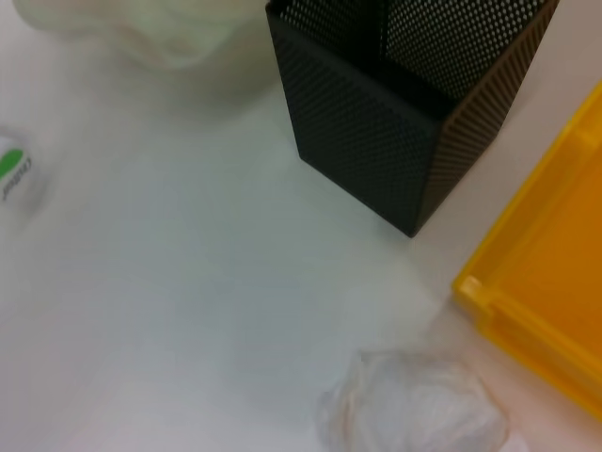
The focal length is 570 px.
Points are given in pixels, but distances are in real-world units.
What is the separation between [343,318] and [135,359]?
96 mm

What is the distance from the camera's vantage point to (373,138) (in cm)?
20.9

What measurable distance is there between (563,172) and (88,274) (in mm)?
214

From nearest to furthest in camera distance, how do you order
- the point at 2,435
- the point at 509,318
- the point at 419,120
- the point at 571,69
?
the point at 419,120
the point at 509,318
the point at 2,435
the point at 571,69

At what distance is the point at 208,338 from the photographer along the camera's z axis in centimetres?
26.1

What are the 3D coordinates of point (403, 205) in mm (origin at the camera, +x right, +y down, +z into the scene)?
(41, -9, 242)

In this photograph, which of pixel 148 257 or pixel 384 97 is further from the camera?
pixel 148 257

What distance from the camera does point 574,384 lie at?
0.696ft

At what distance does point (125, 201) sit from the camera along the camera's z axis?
0.943 feet

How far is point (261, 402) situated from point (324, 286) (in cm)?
5.8

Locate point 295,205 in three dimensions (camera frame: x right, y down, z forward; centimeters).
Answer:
(-0.6, -1.1, 27.9)

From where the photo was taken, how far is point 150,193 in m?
0.288

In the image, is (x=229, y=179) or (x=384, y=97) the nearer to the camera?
(x=384, y=97)

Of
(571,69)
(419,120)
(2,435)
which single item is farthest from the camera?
(571,69)

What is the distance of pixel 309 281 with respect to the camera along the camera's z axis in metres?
0.266

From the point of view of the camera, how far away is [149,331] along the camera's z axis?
0.866ft

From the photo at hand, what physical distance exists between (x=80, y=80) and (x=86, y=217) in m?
0.083

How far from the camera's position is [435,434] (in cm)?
20.1

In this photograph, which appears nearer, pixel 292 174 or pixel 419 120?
pixel 419 120

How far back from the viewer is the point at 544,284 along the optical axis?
10.07 inches

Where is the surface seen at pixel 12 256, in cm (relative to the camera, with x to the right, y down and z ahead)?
(-14.4, 1.4, 28.2)

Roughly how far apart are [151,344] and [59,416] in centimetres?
4.9

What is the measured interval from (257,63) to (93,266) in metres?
0.135
